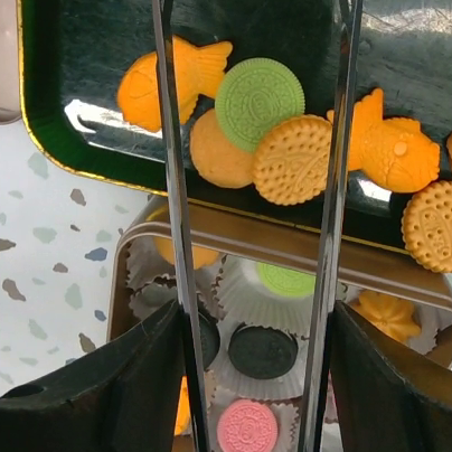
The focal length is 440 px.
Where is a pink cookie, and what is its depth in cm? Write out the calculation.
Pixel: (247, 430)
Endpoints: (218, 423), (276, 441)
Apparent size = √((276 - 218)² + (441 - 423)²) = 61 px
Physical size ≈ 4.4 cm
Distance from the camera = focal length × physical size / apparent size = 440 × 4.4 / 61 = 31.7 cm
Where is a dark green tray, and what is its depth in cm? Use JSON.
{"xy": [451, 48], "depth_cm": 20.7}
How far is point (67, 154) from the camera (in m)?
0.232
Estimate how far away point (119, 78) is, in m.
0.226
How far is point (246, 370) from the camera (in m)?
0.302
